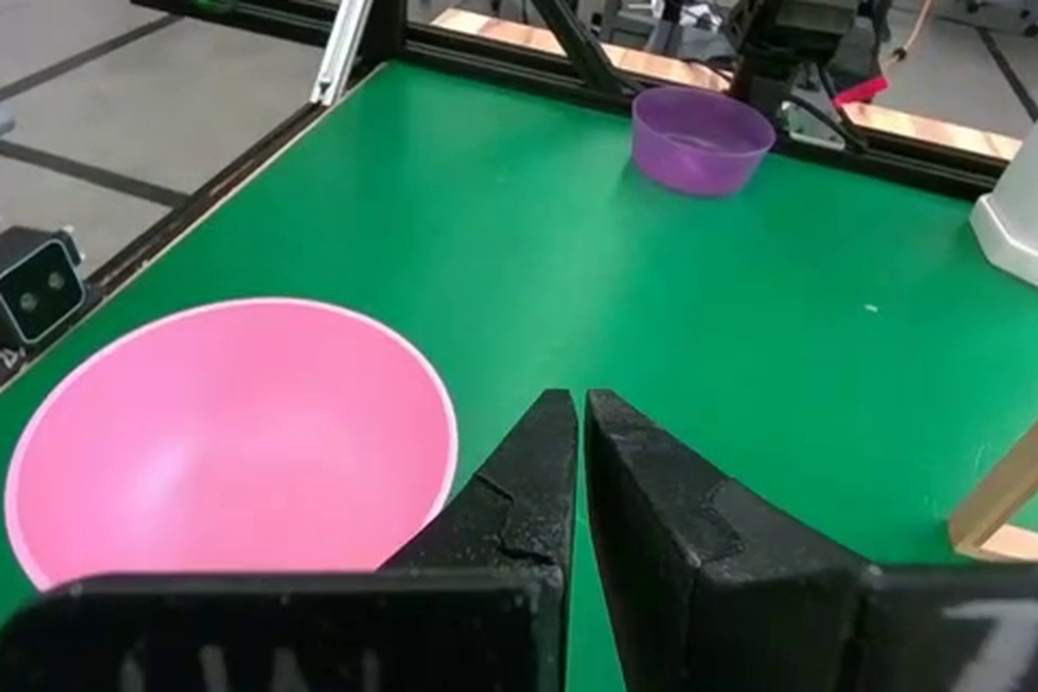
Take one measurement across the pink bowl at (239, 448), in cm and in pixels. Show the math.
True span: about 14.7 cm
Edges: (16, 450), (454, 427)
Span in pixels = sqrt((454 - 16)^2 + (450 - 427)^2) = 439 px
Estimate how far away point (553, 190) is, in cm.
55.6
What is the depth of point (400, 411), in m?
0.297
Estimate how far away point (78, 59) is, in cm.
274.1
